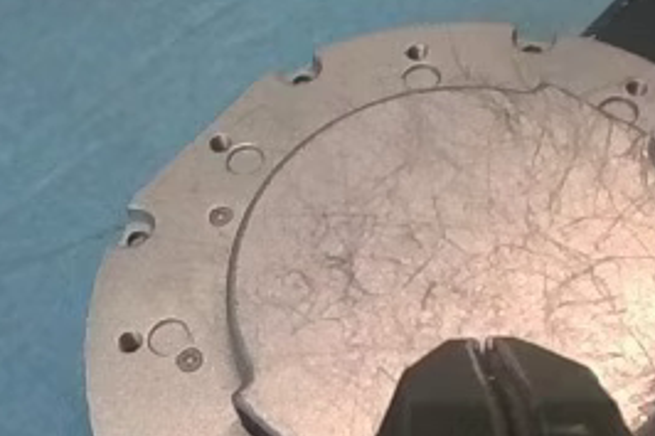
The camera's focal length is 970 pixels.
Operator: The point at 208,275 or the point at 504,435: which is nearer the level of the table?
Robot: the point at 208,275
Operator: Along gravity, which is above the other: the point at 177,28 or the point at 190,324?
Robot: the point at 190,324
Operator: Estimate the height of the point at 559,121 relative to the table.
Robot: approx. 0.04 m
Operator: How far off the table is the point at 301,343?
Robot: approx. 0.04 m
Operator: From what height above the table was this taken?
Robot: approx. 0.14 m
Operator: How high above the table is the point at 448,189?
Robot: approx. 0.04 m
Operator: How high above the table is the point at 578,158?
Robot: approx. 0.04 m
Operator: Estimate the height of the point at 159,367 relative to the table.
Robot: approx. 0.04 m
